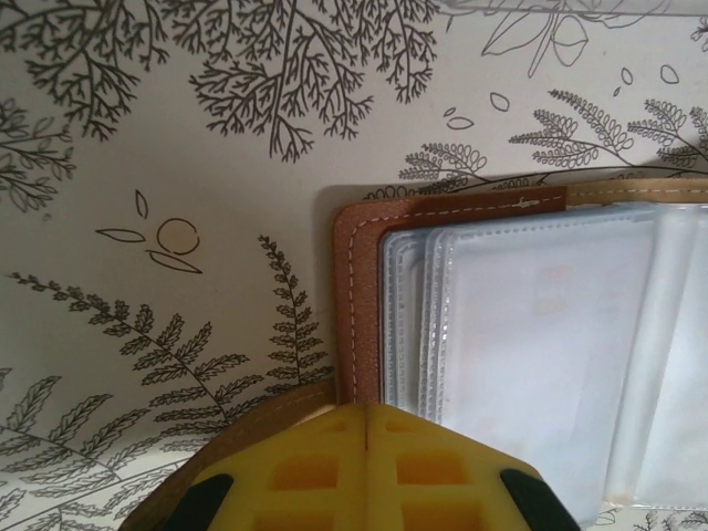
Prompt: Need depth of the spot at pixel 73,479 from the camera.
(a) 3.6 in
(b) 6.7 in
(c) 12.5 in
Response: a

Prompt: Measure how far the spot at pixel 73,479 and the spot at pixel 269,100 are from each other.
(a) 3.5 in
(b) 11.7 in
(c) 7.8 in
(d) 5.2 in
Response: a

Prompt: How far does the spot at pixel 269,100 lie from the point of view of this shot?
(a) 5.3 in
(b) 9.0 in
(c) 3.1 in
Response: c

